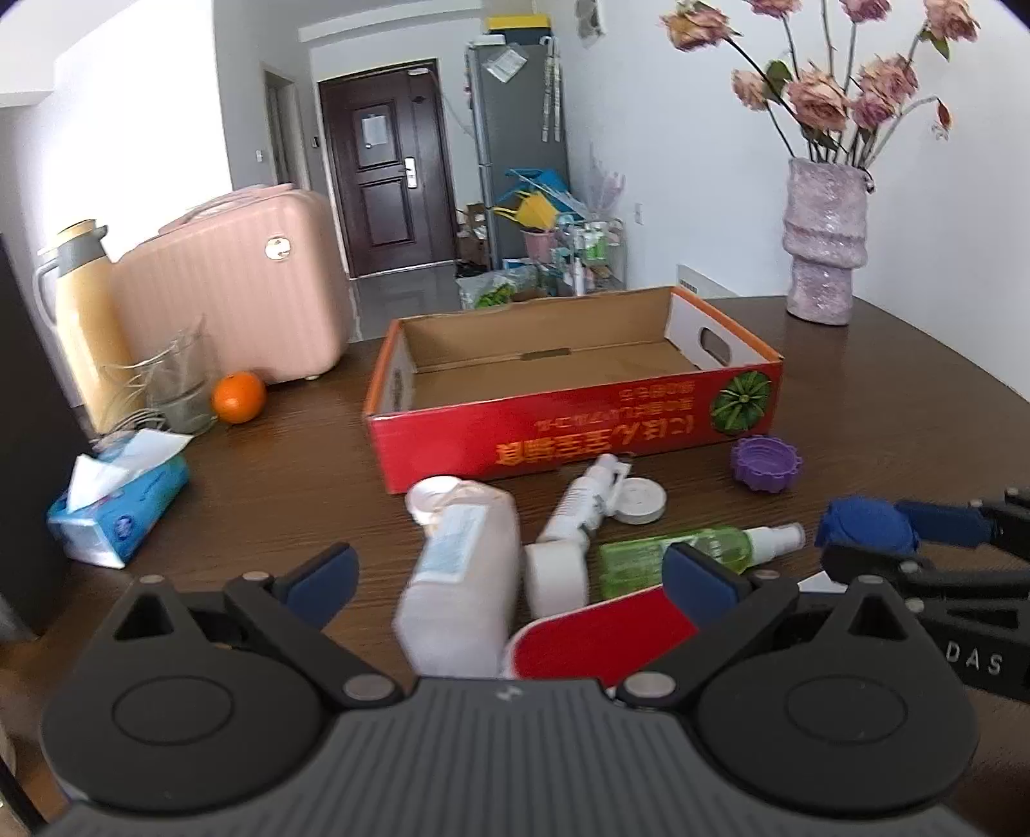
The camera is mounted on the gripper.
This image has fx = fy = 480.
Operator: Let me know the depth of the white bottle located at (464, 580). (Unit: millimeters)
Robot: I'd estimate 204 millimeters.
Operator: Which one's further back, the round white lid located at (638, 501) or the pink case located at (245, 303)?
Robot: My answer is the pink case.
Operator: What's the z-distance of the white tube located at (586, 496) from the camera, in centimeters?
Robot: Estimated at 30.0 centimeters.
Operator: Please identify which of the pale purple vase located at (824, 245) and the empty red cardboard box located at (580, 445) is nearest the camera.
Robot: the empty red cardboard box
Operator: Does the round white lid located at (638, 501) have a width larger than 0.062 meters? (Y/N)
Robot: N
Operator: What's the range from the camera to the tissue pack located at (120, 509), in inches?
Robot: Estimated at 11.9 inches.
